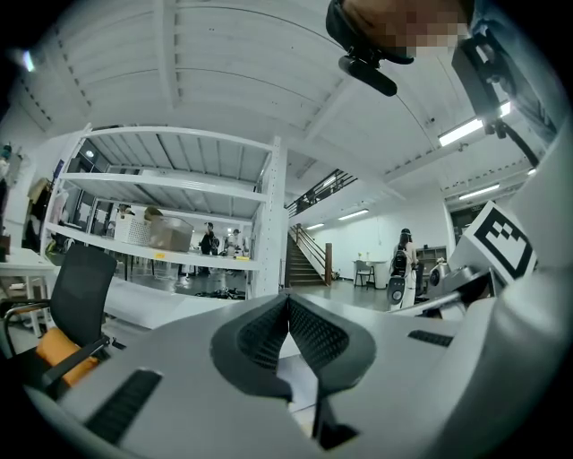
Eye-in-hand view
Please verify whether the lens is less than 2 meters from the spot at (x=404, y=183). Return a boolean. False
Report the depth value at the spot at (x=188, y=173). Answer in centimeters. 119.6 centimeters
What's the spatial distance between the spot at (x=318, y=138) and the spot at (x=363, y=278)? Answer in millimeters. 3705 millimeters
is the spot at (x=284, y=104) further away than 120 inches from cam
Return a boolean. False
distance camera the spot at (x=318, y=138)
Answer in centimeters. 186.6 centimeters
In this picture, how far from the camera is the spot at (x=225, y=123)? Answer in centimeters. 142.7 centimeters
